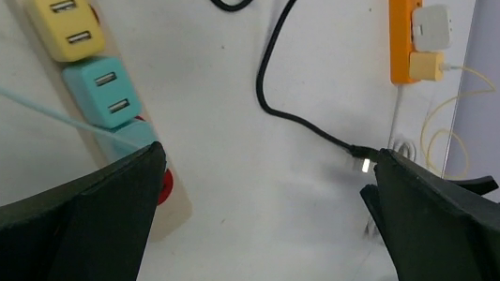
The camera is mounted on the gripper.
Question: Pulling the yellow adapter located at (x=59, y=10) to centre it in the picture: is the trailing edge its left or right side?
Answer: Left

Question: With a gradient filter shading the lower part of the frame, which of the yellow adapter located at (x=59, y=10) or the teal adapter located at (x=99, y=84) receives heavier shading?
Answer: The teal adapter

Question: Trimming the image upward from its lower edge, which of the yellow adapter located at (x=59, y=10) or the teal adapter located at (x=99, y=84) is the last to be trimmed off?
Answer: The yellow adapter

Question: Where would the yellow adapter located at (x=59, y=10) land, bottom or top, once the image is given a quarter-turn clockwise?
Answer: Top

